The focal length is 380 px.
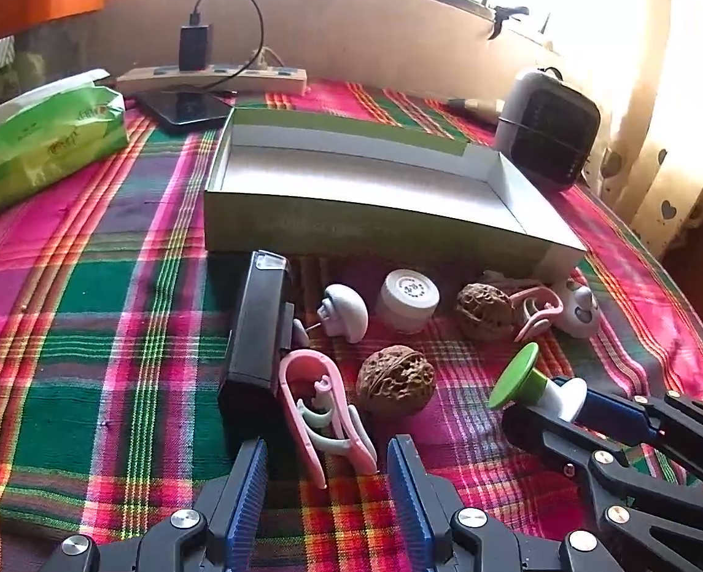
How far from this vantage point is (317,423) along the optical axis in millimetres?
121

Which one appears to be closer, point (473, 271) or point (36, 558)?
point (36, 558)

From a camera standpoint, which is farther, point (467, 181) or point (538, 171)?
point (538, 171)

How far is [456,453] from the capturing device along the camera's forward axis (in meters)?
0.14

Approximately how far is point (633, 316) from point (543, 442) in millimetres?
227

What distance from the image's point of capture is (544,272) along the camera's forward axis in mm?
229

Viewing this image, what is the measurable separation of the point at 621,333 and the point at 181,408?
29.0cm

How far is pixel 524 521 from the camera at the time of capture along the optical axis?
117 mm

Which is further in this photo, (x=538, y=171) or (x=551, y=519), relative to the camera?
(x=538, y=171)

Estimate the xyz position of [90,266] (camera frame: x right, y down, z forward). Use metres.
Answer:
(-0.136, -0.016, 0.165)

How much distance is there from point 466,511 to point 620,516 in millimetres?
48

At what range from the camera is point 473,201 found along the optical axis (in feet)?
1.00

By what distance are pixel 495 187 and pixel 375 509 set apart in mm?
307

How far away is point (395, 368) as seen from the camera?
0.13 meters

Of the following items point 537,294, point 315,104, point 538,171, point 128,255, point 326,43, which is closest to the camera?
point 128,255

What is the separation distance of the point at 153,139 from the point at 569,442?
35.9cm

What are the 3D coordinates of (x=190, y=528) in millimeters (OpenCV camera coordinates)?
(-35, 51, 63)

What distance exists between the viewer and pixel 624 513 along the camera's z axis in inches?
2.73

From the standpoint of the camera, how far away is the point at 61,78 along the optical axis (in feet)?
1.24

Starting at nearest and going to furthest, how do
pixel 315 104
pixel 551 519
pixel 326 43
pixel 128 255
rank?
pixel 551 519
pixel 128 255
pixel 315 104
pixel 326 43

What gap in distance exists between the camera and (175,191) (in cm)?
22.7

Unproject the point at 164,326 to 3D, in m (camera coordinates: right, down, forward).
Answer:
(-0.081, 0.015, 0.149)

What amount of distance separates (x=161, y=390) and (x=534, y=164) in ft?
1.39
